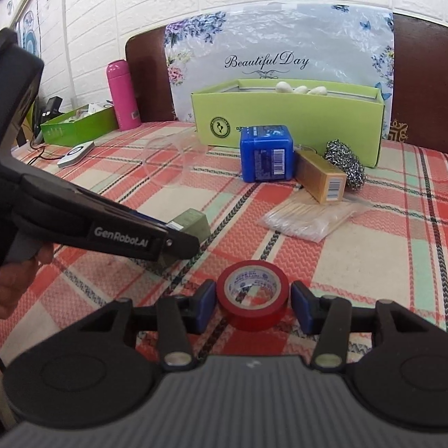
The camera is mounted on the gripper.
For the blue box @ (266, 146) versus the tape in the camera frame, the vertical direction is up.
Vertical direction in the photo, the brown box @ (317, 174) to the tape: down.
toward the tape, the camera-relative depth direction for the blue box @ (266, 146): closer
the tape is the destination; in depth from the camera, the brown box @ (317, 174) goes closer
